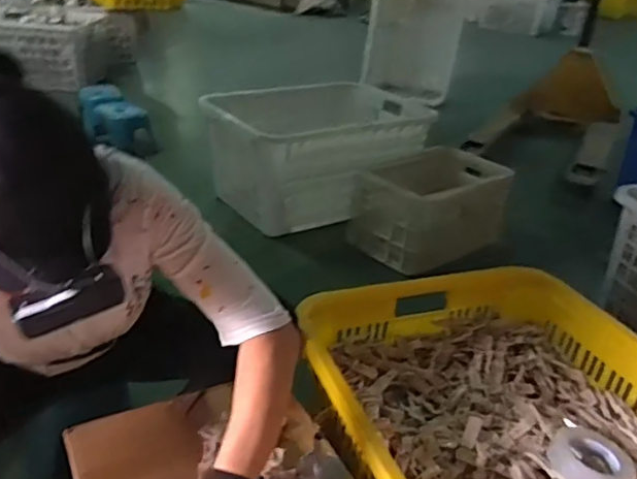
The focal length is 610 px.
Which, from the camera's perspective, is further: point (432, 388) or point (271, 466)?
point (432, 388)

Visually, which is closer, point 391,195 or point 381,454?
point 381,454

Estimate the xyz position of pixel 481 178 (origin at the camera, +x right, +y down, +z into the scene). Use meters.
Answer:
(0.686, -0.252, 2.621)

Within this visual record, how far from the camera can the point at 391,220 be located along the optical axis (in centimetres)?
221.0

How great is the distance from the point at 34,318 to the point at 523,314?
3.588 ft

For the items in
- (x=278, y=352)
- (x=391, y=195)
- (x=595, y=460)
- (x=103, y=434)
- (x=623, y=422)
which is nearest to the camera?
(x=278, y=352)

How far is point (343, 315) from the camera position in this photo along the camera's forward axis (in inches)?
47.90

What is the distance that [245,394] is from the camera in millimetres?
753

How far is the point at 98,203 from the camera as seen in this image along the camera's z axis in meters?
0.62

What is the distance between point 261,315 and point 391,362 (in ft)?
1.62

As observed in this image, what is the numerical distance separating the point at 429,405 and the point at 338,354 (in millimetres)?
199

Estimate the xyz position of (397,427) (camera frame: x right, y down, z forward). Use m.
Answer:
(0.136, 0.325, 1.025)

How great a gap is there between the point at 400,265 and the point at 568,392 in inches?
39.47

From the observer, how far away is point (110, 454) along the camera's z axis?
83.8cm

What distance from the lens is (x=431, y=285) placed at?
1.32m

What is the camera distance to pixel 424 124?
8.955 ft

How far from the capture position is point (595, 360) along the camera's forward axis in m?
1.24

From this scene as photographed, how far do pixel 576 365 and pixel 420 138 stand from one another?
5.473 feet

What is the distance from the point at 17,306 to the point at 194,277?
0.905ft

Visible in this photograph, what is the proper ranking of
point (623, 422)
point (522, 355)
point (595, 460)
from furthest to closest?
1. point (522, 355)
2. point (623, 422)
3. point (595, 460)

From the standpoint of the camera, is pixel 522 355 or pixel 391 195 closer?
pixel 522 355

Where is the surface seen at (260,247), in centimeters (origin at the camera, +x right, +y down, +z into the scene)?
(-23.8, 3.5, 245.8)

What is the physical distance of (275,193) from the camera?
7.467 feet
